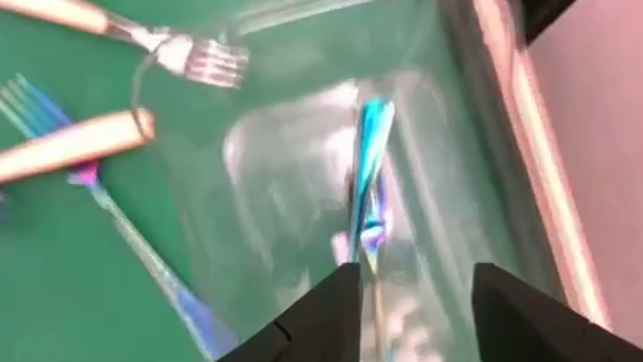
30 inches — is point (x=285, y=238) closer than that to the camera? Yep
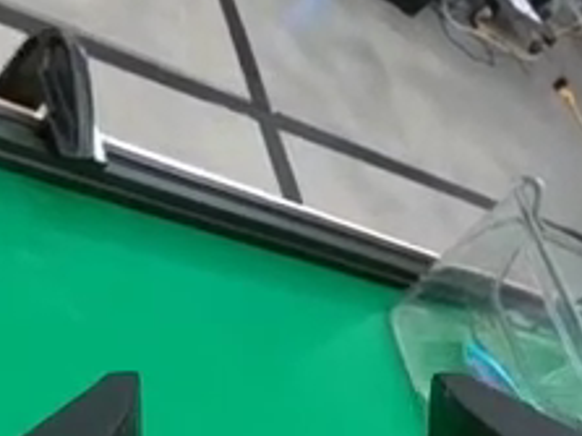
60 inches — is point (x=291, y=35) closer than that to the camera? Nope
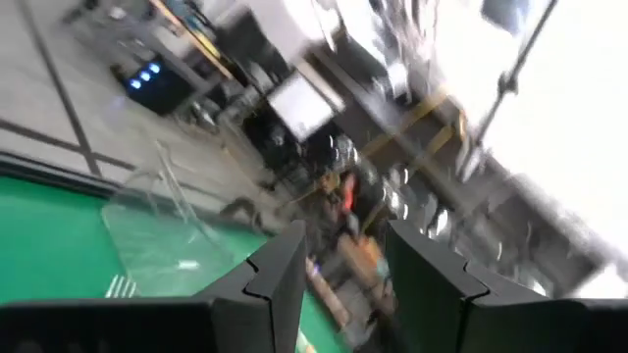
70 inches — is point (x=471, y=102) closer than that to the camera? Nope
